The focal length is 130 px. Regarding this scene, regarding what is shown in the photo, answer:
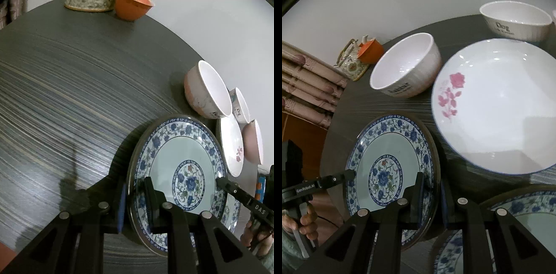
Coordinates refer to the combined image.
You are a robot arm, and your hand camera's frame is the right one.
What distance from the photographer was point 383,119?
196 millimetres

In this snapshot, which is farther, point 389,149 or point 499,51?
point 389,149

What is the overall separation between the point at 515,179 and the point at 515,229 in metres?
0.067

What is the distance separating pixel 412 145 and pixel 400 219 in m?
0.100

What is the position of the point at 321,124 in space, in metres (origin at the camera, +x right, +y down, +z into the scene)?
(-0.692, -0.096, 0.720)

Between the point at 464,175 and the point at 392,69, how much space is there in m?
0.201

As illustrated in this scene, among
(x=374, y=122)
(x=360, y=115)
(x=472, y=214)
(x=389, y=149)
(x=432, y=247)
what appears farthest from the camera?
(x=360, y=115)

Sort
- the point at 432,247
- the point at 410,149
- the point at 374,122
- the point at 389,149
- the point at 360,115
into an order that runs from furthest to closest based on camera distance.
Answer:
the point at 360,115
the point at 374,122
the point at 389,149
the point at 410,149
the point at 432,247

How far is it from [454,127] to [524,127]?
74 mm

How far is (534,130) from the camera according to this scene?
89 mm

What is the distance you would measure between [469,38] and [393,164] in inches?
10.00

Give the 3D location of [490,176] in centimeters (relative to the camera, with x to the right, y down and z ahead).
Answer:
(7.0, 3.9, 11.1)

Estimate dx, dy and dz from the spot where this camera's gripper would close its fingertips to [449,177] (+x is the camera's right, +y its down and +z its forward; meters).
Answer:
(0.020, 0.003, 0.008)

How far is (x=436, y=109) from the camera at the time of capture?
0.134 m

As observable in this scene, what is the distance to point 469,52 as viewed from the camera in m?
0.133

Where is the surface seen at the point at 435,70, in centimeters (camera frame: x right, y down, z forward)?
(1.9, -8.6, 15.2)

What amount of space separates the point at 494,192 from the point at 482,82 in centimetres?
12.6

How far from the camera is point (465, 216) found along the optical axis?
62 millimetres

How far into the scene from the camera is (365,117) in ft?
0.912

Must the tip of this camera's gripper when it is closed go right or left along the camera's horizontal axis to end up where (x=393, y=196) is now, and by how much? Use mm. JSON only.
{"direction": "left", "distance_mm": 51}

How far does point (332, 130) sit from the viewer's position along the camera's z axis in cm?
42.1

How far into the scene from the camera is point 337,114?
1.424 feet

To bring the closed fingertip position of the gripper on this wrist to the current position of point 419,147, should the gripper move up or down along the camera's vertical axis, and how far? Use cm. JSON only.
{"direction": "up", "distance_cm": 3.0}

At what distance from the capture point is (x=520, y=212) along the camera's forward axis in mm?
71

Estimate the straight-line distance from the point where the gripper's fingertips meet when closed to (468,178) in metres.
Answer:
0.038

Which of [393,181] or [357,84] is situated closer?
[393,181]

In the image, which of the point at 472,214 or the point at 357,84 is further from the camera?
the point at 357,84
